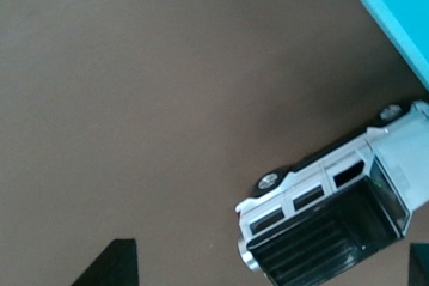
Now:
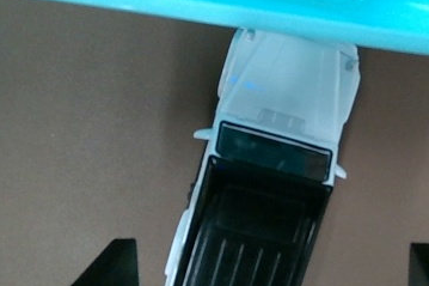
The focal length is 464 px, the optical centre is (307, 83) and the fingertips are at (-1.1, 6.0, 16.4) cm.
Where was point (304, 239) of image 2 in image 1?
[368, 251]
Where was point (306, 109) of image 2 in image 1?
[413, 178]
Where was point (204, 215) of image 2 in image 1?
[337, 200]
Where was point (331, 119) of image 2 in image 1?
[419, 194]
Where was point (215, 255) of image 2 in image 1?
[321, 224]
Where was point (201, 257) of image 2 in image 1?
[313, 220]
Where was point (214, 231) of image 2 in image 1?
[332, 212]
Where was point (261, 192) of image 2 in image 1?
[371, 211]
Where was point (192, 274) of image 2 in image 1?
[302, 225]
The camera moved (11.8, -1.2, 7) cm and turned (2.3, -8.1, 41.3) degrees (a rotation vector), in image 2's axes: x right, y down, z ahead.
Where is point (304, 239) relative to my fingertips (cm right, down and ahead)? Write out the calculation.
Same point in image 1: (368, 251)
Lens distortion: small
Without the rotation = (368, 251) rotated by (-2.3, 8.1, -41.3) degrees = (542, 168)
Shift in x = 542 - 304 = 238 px
Pixels from centre = 542 - 307 = 235 px
Depth = (focal length * move right - pixels from centre * move ahead) / shift = (464 * 11.8 - 235 * 7) / 238 = (5475.2 - 1645) / 238 = 3830.2 / 238 = 16.1 cm
Right of the camera = (x - centre x) * depth / focal length = (304 - 307) * 16.1 / 464 = -0.1 cm
Down from the camera = (y - centre y) * depth / focal length = (239 - 83) * 16.1 / 464 = 5.4 cm
Offset = (right, down, depth) - fingertips = (-0.1, 5.4, 16.1) - (-1.1, 6.0, 16.4) = (1.0, -0.6, -0.3) cm
Between the fingers? yes
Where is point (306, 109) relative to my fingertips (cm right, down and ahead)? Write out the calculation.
Same point in image 1: (413, 178)
Lens distortion: small
Without the rotation = (413, 178) rotated by (-2.3, 8.1, -41.3) degrees = (526, 79)
Shift in x = 526 - 306 = 220 px
Pixels from centre = 526 - 307 = 219 px
Depth = (focal length * move right - pixels from centre * move ahead) / shift = (464 * 11.8 - 219 * 7) / 220 = (5475.2 - 1533) / 220 = 3942.2 / 220 = 17.9 cm
Right of the camera = (x - centre x) * depth / focal length = (306 - 307) * 17.9 / 464 = 0.0 cm
Down from the camera = (y - centre y) * depth / focal length = (109 - 83) * 17.9 / 464 = 1.0 cm
Offset = (right, down, depth) - fingertips = (0.0, 1.0, 17.9) - (-1.1, 6.0, 16.4) = (1.1, -5.0, 1.5) cm
Between the fingers? no
